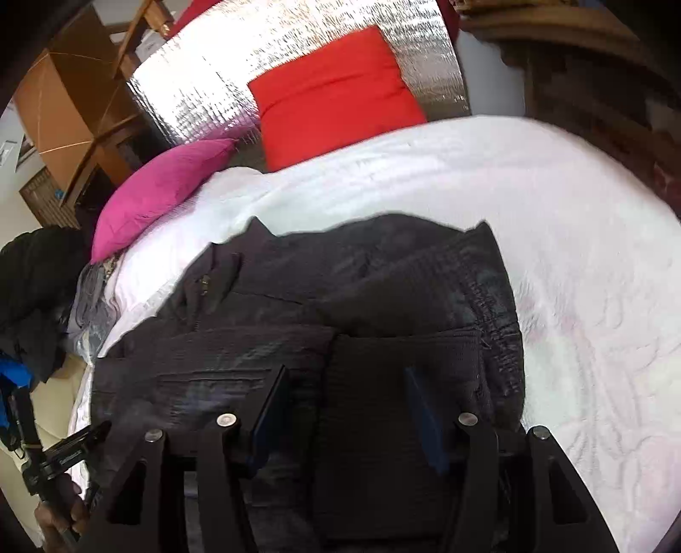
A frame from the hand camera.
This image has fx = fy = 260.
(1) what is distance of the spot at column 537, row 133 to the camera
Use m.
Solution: Around 0.231 m.
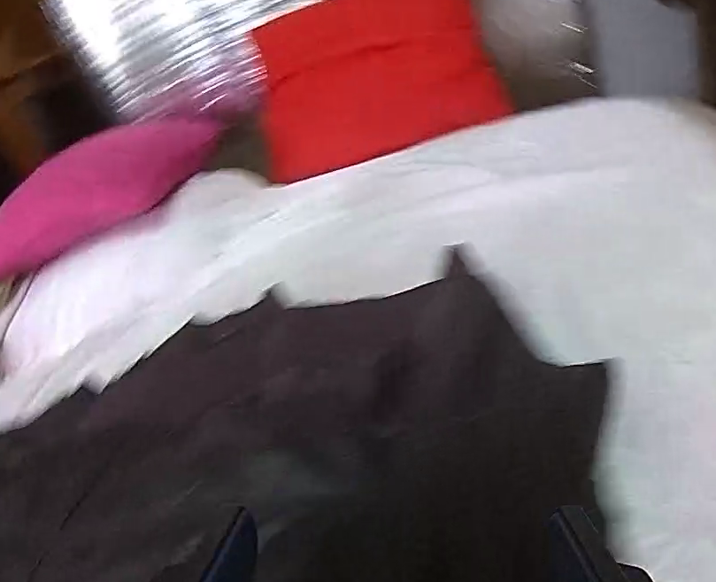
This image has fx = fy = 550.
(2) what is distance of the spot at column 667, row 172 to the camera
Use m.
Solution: Around 0.420 m.
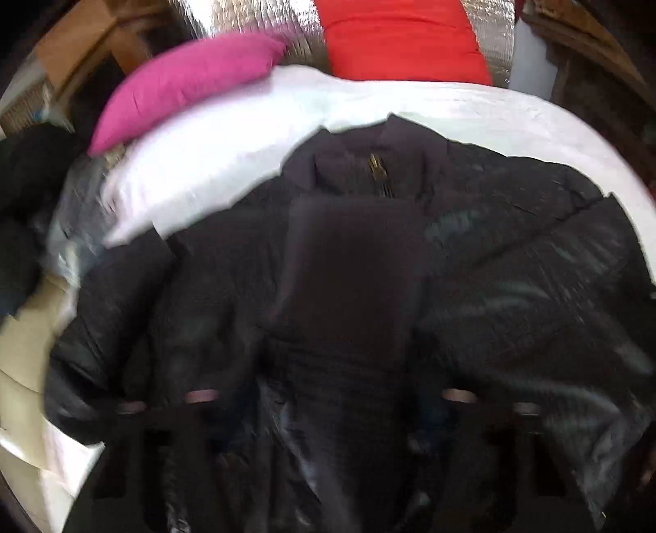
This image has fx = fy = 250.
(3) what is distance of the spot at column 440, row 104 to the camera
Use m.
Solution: Around 0.272 m.
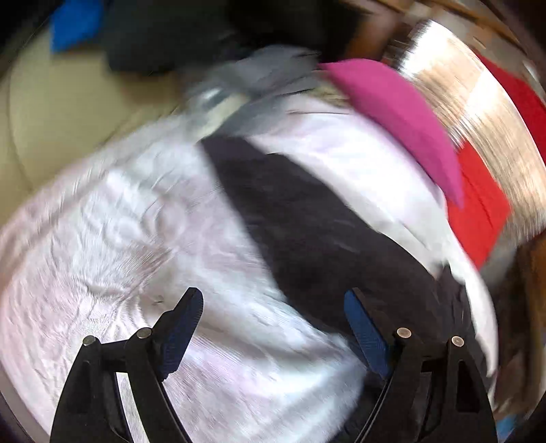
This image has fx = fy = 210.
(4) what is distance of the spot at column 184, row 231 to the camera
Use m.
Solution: Around 0.188 m.
